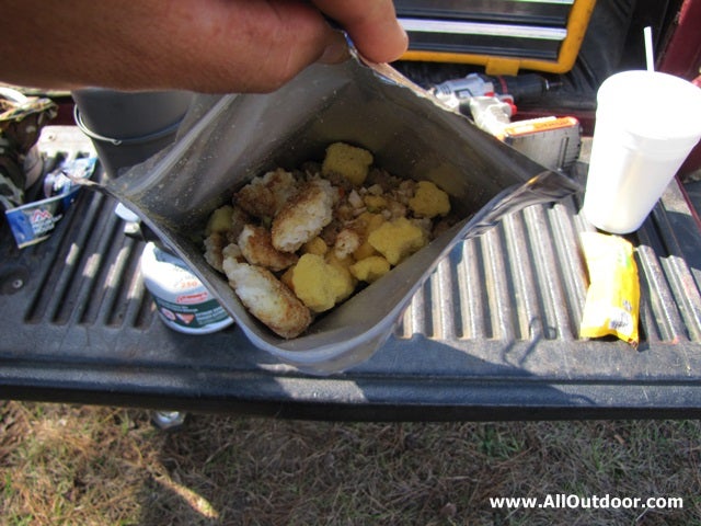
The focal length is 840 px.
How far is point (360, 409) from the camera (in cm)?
39.0
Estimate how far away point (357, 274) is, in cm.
32.2
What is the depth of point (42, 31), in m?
0.22
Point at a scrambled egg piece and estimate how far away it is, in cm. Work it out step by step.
Position in the image: (320, 283)
Endpoints: (292, 270), (349, 295)
Span in the image = sqrt((349 - 292)^2 + (295 - 270)^2) = 62 px
Actual span: about 2.3 cm
Depth = focal length * actual span / span in the image = 840 * 2.3 / 62 = 31.2 cm
